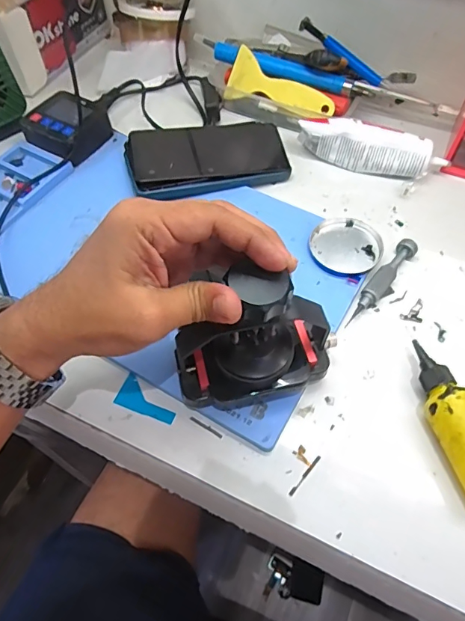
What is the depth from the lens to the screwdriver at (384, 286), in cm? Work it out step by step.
Edge pixels: (413, 240), (345, 326)
Actual size across the view ≈ 9.5 cm
Size in the image = √((413 − 345)² + (326 − 240)²) = 110 px
Focal length ≈ 450 px
Depth = focal length × actual size ÷ size in the image = 450 × 9.5 ÷ 110 = 38.9 cm
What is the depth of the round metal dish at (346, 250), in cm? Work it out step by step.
Edge pixels: (308, 247), (383, 247)
Actual size across the view ≈ 6.7 cm
Size in the image = 383 − 308 = 75 px
Depth = focal length × actual size ÷ size in the image = 450 × 6.7 ÷ 75 = 40.2 cm
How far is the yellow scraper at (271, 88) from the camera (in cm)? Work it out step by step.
Edge pixels: (230, 71), (335, 105)
Actual size across the view ≈ 12.3 cm
Size in the image = √((335 − 230)² + (105 − 71)²) = 110 px
Depth = focal length × actual size ÷ size in the image = 450 × 12.3 ÷ 110 = 50.3 cm
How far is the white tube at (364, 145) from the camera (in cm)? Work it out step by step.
Edge pixels: (299, 125), (447, 163)
Actual size across the view ≈ 15.7 cm
Size in the image = √((447 − 299)² + (163 − 125)²) = 153 px
Depth = focal length × actual size ÷ size in the image = 450 × 15.7 ÷ 153 = 46.2 cm
